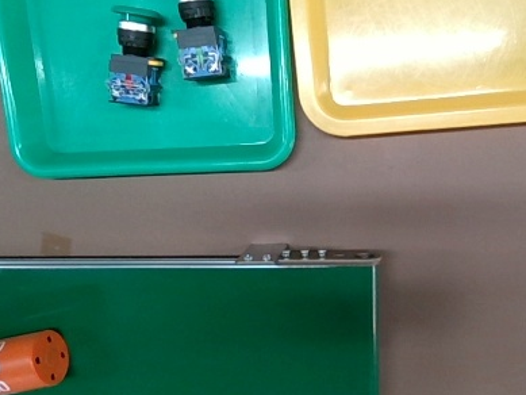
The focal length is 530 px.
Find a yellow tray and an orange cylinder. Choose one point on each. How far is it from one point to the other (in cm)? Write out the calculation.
Yellow tray: at (441, 16), depth ~ 42.9 cm
Orange cylinder: at (30, 361), depth ~ 41.2 cm
Gap across the image ~ 43.2 cm
Depth gap = 42.9 - 41.2 = 1.7 cm
Distance = sqrt(gap across the image**2 + depth gap**2) = sqrt(43.2**2 + 1.7**2) = 43.2 cm
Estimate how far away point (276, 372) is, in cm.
43.1
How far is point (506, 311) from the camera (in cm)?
47.8
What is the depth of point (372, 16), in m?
0.434
